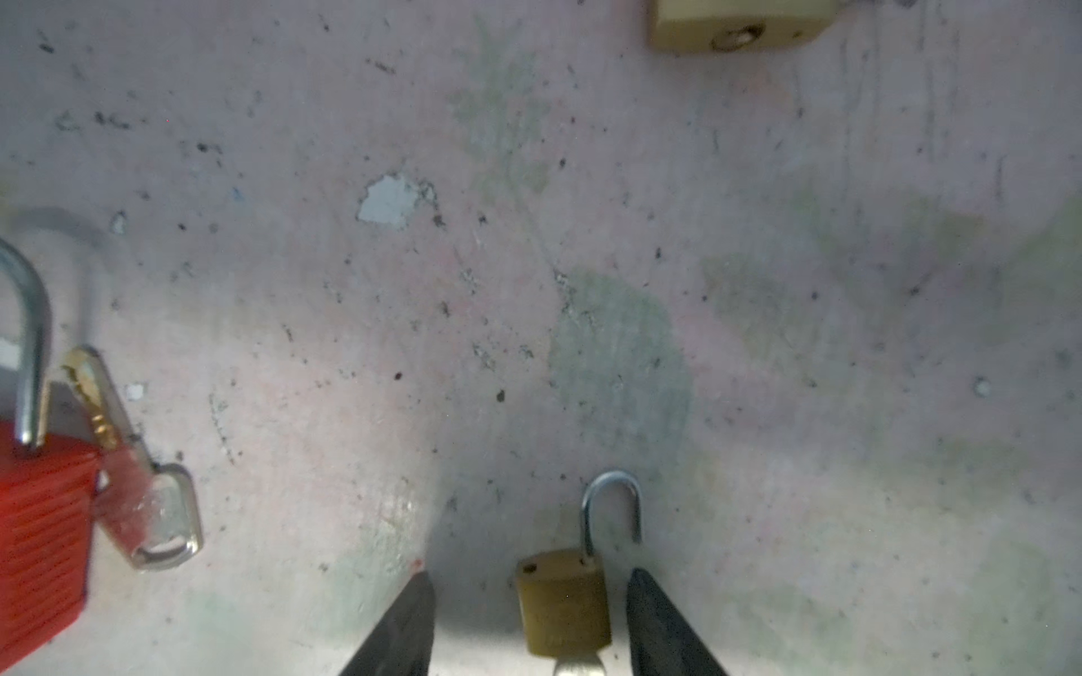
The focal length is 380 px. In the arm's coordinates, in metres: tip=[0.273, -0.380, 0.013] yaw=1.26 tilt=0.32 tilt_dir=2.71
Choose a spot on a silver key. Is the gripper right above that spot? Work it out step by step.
Silver key: at (140, 503)
Where the gripper would land: (523, 589)
Gap right in the picture: about -0.094 m
Gap up in the picture: about 0.021 m
Picture right, in the arm's axes = (cos(yaw), sin(yaw)) = (cos(1.26), sin(1.26)) = (0.306, 0.952)
Picture up, in the arm's axes = (-sin(yaw), cos(yaw)) = (-0.952, 0.306)
Move = gap right * picture right + gap up * picture up = -0.094 * (0.306, 0.952) + 0.021 * (-0.952, 0.306) = (-0.049, -0.083) m
New position = tip + move = (0.273, -0.380) + (-0.049, -0.083) = (0.224, -0.463) m
Length of the move = sqrt((-0.049)^2 + (-0.083)^2) = 0.096 m
Lined up (within 0.02 m)? 0.096 >= 0.02, so no
